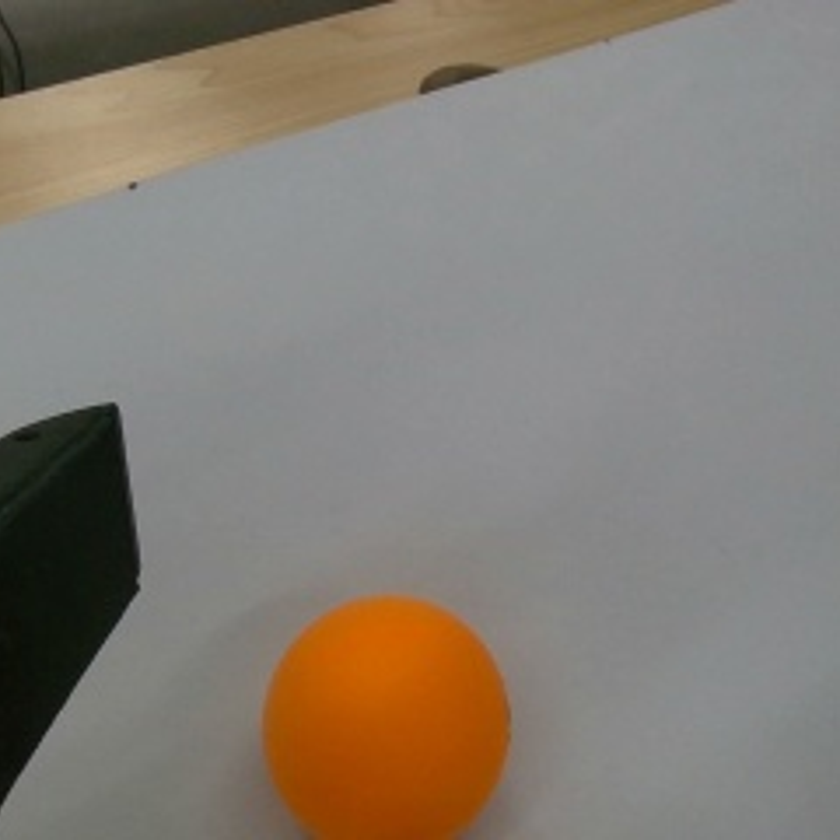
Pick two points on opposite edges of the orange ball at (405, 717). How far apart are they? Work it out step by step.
Actual size ≈ 3.9 cm
Edge pixels: (264, 717), (509, 717)
Apparent size = 509 − 264 = 245 px
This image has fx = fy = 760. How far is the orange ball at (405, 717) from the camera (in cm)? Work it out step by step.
Distance from the camera = focal length × actual size ÷ apparent size = 760 × 3.9 ÷ 245 = 12.1 cm
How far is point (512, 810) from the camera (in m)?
0.139
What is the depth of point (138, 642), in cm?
15.2
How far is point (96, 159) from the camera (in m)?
0.278
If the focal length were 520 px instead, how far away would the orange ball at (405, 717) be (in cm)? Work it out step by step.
Distance from the camera = focal length × actual size ÷ apparent size = 520 × 3.9 ÷ 245 = 8.3 cm
